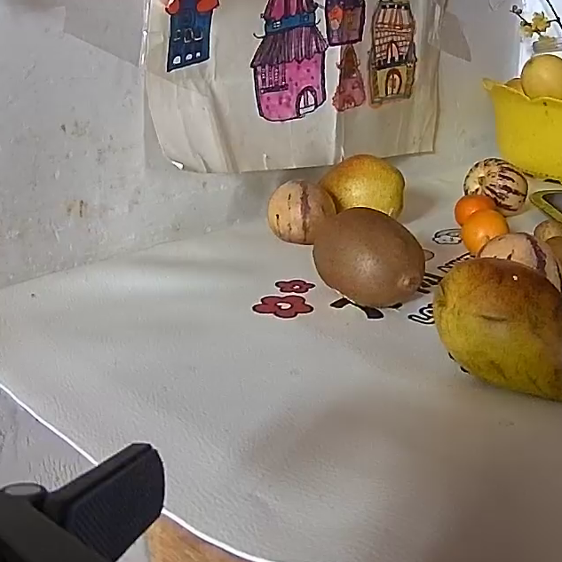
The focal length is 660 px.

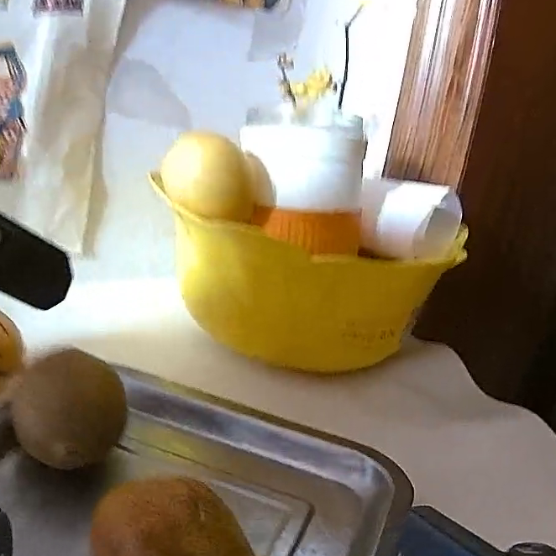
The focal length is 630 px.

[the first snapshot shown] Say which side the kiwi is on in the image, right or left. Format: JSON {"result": "right"}
